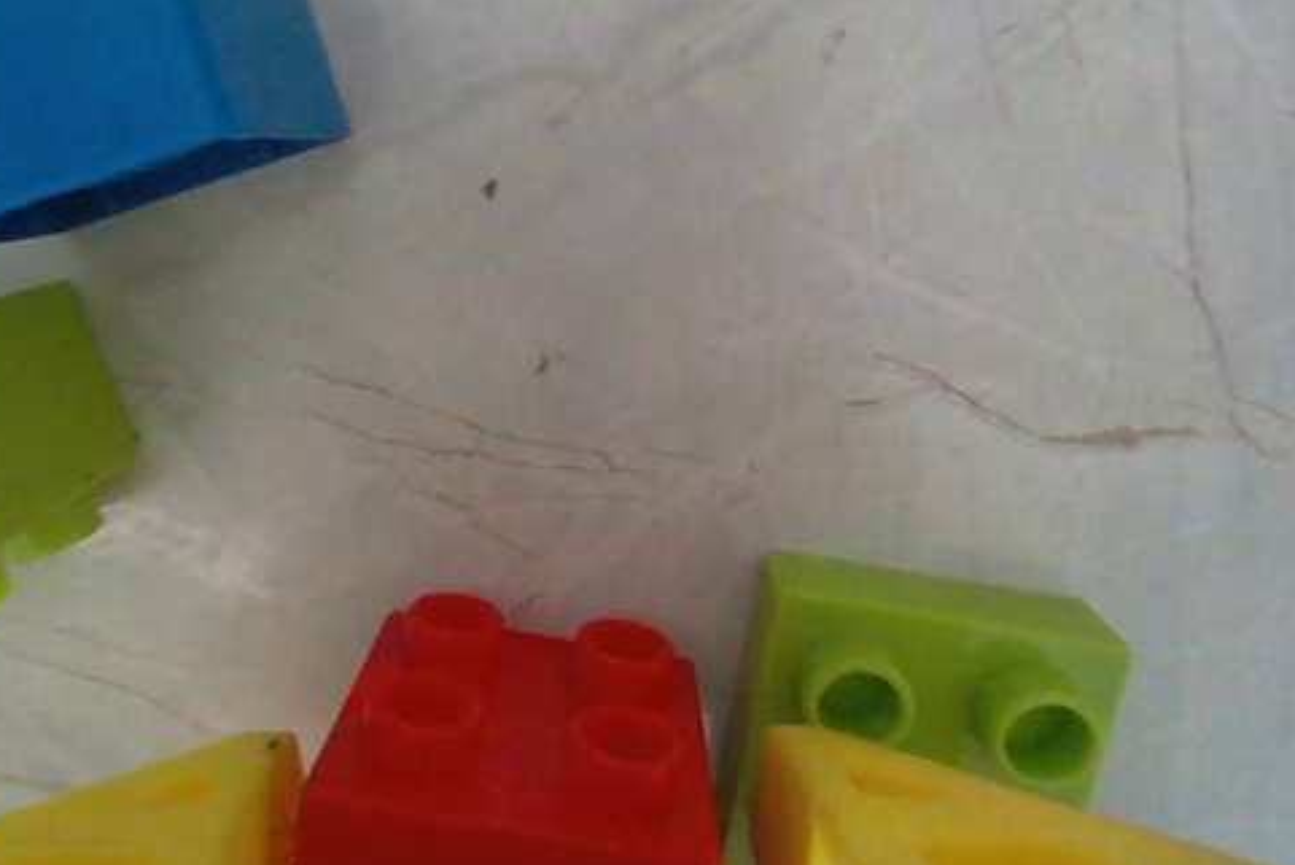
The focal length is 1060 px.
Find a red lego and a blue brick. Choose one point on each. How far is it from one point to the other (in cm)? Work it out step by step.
Red lego: pixel (507, 847), depth ~ 7.6 cm
Blue brick: pixel (47, 52), depth ~ 6.8 cm
Difference across the image ~ 6.2 cm
Depth difference = 7.6 - 6.8 = 0.8 cm
Straight-line distance = sqrt(difference across the image**2 + depth difference**2) = sqrt(6.2**2 + 0.8**2) = 6.3 cm
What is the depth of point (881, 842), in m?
0.070
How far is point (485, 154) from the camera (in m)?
0.097
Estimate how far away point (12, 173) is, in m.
0.070
